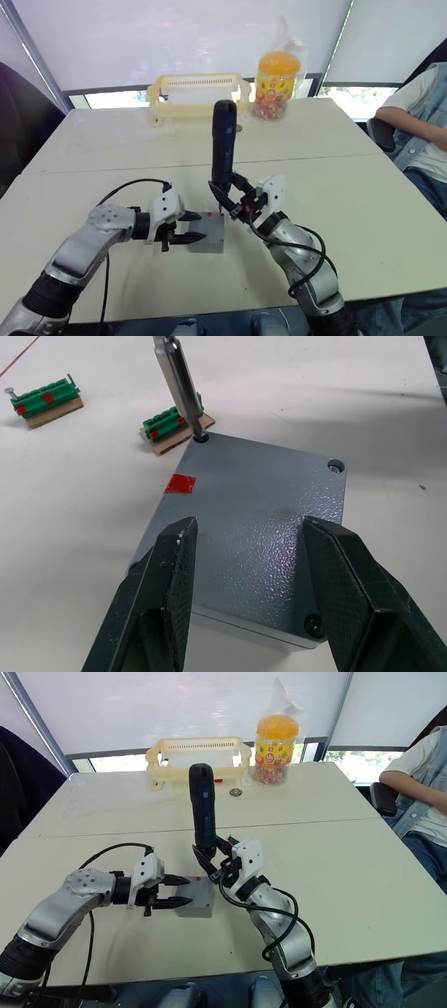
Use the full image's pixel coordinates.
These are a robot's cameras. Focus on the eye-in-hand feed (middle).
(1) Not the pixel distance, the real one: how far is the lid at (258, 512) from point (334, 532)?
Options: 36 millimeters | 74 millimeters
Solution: 36 millimeters
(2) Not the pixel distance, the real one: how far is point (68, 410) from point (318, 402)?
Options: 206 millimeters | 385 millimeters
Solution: 206 millimeters
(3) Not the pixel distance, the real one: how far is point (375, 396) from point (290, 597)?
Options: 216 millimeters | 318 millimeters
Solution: 216 millimeters
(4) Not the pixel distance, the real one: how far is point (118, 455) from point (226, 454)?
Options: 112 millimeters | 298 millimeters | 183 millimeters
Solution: 112 millimeters
